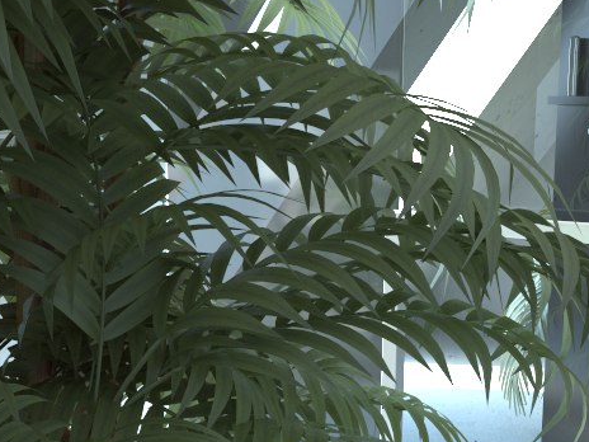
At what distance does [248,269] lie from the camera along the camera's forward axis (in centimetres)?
80

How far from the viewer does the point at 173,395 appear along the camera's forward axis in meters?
0.79

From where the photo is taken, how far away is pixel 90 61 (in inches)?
33.6

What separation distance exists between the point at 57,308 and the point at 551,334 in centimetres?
127

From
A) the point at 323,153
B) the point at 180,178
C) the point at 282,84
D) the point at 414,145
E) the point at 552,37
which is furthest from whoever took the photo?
the point at 180,178

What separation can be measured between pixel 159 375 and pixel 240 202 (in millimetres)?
1427

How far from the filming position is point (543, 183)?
1.88 meters

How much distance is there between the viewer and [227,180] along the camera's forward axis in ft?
7.38

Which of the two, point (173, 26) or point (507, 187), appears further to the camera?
point (507, 187)

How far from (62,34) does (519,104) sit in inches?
51.8

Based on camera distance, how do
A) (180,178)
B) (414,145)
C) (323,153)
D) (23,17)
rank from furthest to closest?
(180,178) > (414,145) > (323,153) > (23,17)

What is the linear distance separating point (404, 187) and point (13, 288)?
13.6 inches

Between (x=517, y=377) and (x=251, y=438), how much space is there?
1.20 metres

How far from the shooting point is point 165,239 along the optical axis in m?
0.84

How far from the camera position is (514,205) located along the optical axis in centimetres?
191

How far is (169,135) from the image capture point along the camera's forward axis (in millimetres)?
832

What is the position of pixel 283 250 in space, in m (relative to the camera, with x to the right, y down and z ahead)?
(-0.01, 0.02, 0.81)

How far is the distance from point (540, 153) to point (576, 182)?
0.08 metres

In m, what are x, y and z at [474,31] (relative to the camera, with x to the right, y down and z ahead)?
(0.31, -0.32, 1.93)

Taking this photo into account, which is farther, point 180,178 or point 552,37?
point 180,178

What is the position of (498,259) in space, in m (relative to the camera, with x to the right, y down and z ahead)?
(0.14, 0.03, 0.79)

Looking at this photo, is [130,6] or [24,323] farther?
[130,6]

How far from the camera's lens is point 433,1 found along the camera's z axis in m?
1.97
